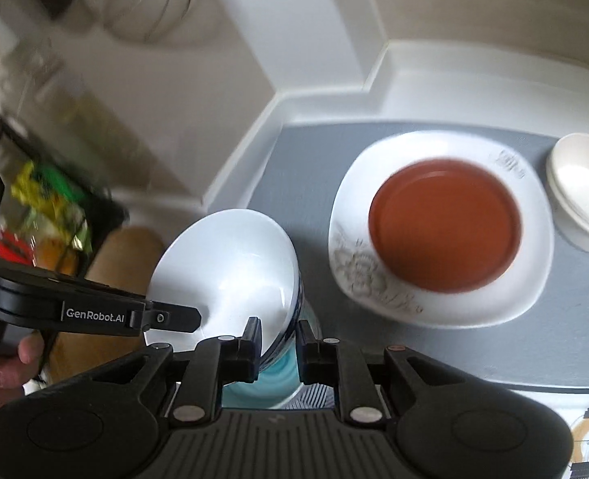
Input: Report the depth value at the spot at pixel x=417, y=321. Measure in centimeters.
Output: About 21.6 centimeters.
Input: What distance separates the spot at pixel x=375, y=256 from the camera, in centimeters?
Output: I'd estimate 27.1 centimeters.
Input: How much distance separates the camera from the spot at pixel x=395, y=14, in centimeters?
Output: It's roughly 35.1 centimeters from the lens.
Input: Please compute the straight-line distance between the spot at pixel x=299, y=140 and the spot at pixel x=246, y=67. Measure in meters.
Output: Close to 0.131 meters.
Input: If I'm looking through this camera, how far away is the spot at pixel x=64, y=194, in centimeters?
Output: That's 42.6 centimeters.
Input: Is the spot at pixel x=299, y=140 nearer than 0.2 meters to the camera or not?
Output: nope
